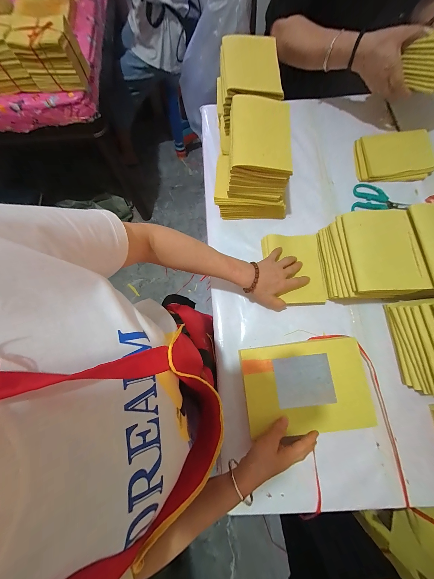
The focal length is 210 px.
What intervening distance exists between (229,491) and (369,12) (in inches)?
48.94

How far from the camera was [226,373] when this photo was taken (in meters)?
0.434

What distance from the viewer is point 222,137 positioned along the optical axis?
0.507 m

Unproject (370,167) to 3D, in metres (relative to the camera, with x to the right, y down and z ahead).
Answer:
(0.398, -0.316, 0.535)

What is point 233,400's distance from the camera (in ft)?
1.349

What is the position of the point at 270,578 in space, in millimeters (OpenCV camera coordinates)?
(270, 1456, 1039)

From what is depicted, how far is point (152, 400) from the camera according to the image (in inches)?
7.46

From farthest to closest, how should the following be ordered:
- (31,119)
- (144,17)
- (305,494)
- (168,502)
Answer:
(144,17)
(31,119)
(305,494)
(168,502)

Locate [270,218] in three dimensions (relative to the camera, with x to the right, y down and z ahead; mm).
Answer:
(135, -181, 523)

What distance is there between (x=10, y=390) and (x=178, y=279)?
132.1 cm

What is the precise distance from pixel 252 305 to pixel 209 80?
46.42 inches

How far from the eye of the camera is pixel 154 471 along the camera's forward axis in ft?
0.573

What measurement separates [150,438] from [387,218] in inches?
20.57

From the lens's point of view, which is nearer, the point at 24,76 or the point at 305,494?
the point at 305,494

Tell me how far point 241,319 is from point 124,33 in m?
1.657

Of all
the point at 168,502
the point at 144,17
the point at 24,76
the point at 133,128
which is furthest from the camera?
the point at 133,128

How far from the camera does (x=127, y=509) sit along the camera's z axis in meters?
0.158

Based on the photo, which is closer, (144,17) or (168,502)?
(168,502)

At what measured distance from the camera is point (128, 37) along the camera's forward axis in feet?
3.581

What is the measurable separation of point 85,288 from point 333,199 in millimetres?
591

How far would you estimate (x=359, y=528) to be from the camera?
66.7cm

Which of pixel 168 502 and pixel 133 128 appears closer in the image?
pixel 168 502

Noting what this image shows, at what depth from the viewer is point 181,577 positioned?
1.061 m
